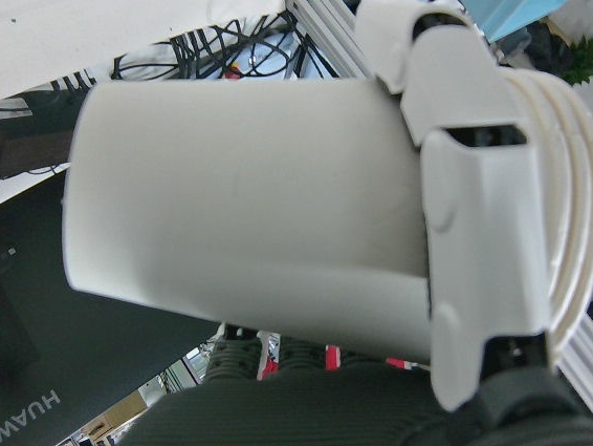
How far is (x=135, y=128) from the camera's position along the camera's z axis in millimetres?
110

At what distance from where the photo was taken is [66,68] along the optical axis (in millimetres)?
519

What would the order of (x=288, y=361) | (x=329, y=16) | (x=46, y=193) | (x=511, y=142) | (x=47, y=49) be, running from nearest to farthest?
(x=511, y=142), (x=288, y=361), (x=47, y=49), (x=329, y=16), (x=46, y=193)

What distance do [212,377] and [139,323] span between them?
1.778ft

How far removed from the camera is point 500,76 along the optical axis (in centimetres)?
8.0

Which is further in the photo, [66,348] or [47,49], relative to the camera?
[66,348]

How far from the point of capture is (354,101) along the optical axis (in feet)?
0.35

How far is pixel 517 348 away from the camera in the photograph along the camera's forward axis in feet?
0.23

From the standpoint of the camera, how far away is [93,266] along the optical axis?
0.369ft

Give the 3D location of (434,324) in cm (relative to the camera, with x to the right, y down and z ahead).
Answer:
(2.3, 1.7, 7.9)

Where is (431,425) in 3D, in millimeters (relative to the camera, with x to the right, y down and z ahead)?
(22, 33, 79)

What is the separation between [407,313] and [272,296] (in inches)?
1.12

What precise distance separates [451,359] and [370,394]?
0.069 ft

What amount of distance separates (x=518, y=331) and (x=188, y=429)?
0.06 m

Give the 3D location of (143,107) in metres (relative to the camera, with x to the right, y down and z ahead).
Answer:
(-0.035, -0.027, 0.113)

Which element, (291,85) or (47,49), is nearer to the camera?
(291,85)

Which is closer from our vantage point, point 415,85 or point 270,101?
point 415,85

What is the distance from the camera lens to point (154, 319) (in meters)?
0.65

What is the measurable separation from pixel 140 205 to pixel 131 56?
0.52 metres

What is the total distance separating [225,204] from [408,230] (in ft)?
0.12

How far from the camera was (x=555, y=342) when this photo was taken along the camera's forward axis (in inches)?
3.49

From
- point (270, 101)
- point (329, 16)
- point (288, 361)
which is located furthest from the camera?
point (329, 16)

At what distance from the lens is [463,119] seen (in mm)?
74
